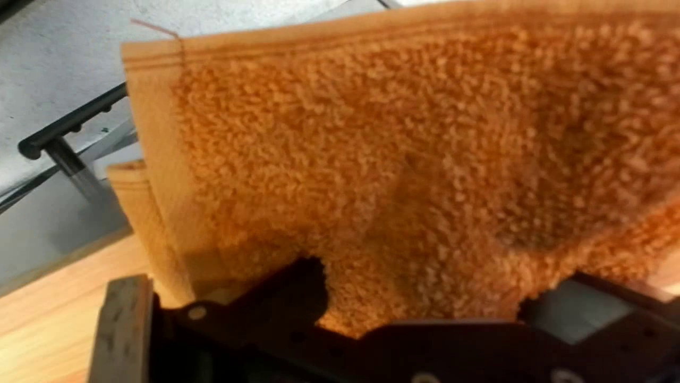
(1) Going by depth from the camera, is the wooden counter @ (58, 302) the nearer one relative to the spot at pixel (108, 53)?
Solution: Yes
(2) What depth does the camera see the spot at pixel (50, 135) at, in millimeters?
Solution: 295 mm
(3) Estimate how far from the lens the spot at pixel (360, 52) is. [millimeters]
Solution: 99 mm
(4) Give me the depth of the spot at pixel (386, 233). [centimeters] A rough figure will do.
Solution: 11 cm
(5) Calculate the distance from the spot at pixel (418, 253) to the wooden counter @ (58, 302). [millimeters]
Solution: 139 mm
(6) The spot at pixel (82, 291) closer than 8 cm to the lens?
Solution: No
